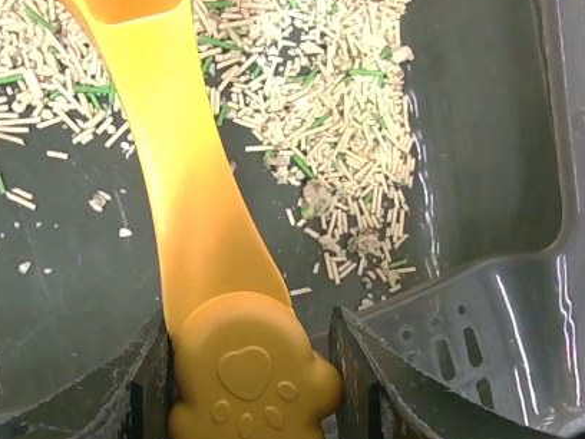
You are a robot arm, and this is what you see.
I want to know how far pixel (481, 352) is from the camera. I need it in centimeters. Roughly is fine.
17
What's the 3D distance pixel (240, 137) to pixel (481, 352), in centimeters? Roughly is fine.
11
If I'm looking through this camera, how far away is pixel (214, 188), in centimeters? Roughly is fine.
12
Camera-wise, pixel (491, 398) or pixel (225, 2), which is closer?
pixel (491, 398)
Tell me how far into the scene pixel (409, 3) sits, measured from the camera. I need it in centimeters. Roughly is fine.
24
What is the depth value of pixel (240, 137), in centimeters? Roughly is fine.
22
